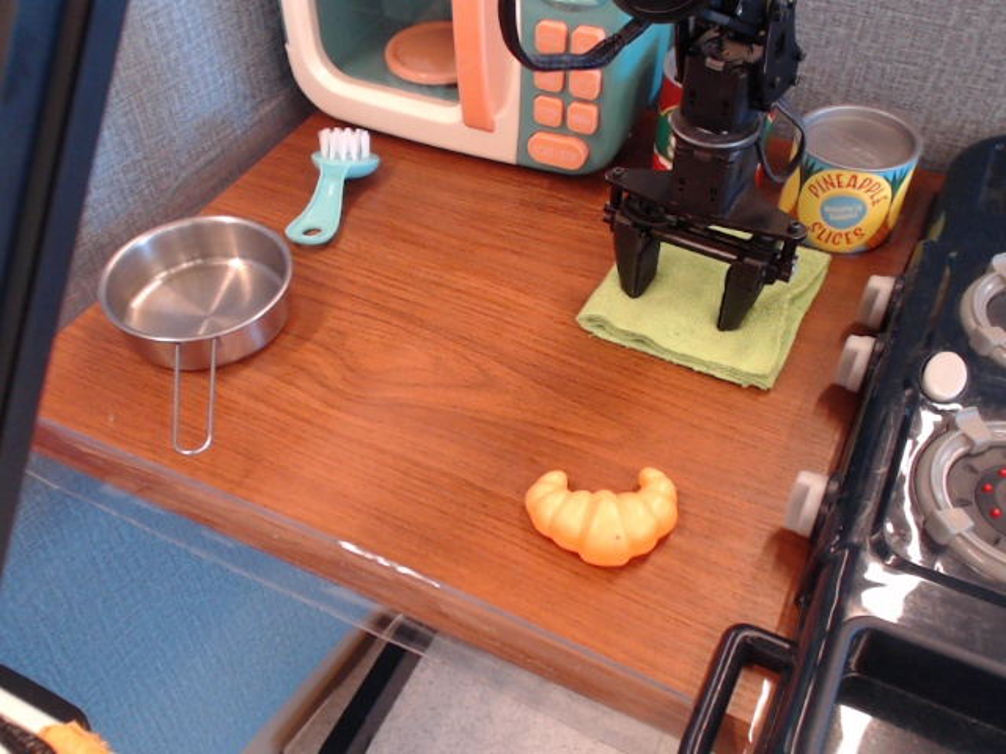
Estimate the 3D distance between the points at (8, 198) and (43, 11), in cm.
2.9
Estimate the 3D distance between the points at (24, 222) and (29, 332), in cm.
1.9
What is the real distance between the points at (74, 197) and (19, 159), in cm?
1.2
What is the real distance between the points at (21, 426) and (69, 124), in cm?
5.2
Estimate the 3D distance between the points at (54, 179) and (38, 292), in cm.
1.9
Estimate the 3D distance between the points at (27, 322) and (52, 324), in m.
0.005
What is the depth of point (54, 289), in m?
0.161
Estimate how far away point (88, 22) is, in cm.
14.9
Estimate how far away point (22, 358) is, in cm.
16.1
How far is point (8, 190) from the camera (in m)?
0.148
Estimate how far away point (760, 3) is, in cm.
36.7
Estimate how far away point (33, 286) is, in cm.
15.8
